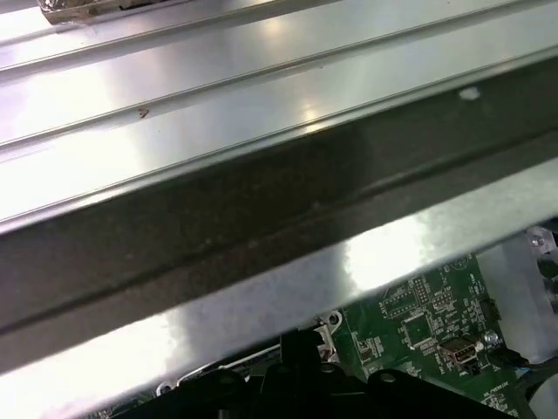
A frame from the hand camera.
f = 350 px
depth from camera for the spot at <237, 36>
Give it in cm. 21.2cm
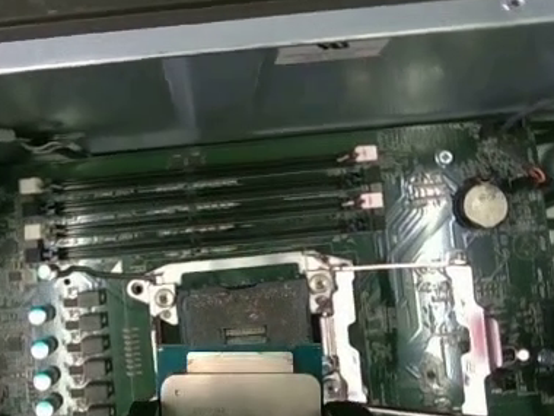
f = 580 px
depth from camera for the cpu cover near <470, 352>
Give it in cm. 22.8cm
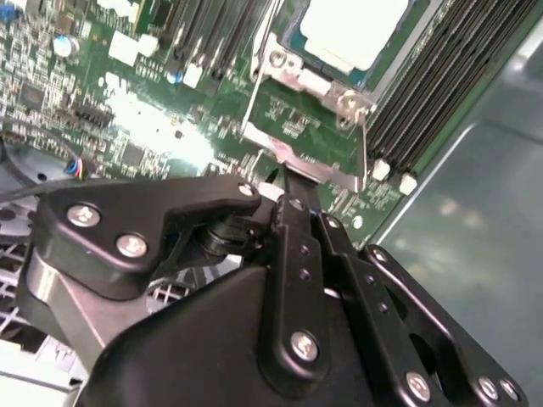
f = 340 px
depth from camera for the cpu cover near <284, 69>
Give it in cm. 17.6cm
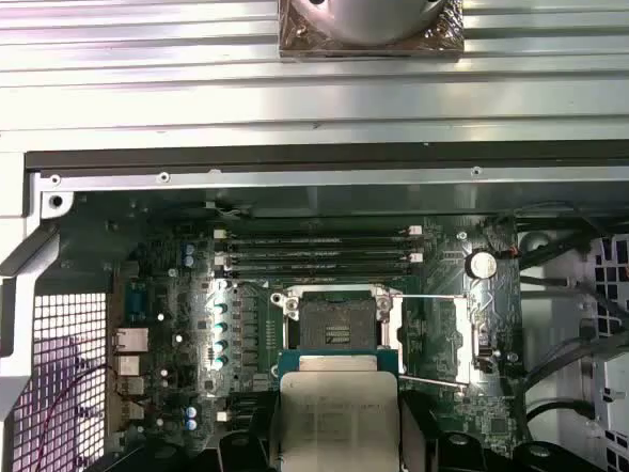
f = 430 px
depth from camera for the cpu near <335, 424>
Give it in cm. 15.1cm
